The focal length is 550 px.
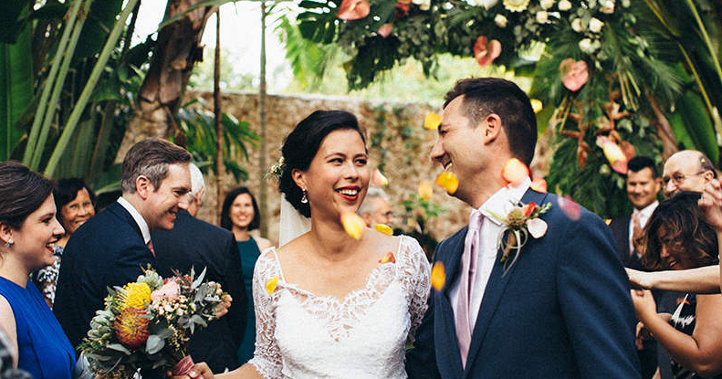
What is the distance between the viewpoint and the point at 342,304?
7.54 ft

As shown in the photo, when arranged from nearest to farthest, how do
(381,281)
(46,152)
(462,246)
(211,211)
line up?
(462,246), (381,281), (46,152), (211,211)

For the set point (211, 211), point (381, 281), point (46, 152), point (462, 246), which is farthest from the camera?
point (211, 211)

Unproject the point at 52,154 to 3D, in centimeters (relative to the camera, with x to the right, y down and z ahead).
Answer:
(-235, -26, 421)

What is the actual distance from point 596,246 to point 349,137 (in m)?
1.20

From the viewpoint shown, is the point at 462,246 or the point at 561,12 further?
the point at 561,12

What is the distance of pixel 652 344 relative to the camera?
3713mm

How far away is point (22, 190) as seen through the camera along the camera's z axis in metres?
2.04

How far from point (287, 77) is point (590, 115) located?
531 inches

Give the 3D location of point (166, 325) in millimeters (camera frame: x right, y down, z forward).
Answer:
(-718, 502, 2036)

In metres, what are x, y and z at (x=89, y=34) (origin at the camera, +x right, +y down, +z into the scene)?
(-2.03, -1.16, 4.13)

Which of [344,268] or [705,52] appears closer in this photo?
[344,268]

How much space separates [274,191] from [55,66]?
4.09m

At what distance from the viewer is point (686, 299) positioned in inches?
95.6

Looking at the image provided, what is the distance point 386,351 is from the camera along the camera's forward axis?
2.22m

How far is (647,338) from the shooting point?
12.0 ft

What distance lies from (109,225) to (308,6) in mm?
2974

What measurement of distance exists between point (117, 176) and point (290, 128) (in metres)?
3.66

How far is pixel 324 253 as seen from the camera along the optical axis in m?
2.45

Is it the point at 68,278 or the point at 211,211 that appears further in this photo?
the point at 211,211

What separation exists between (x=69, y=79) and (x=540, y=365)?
4817 millimetres

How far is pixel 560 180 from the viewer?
464 centimetres

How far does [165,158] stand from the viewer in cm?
293
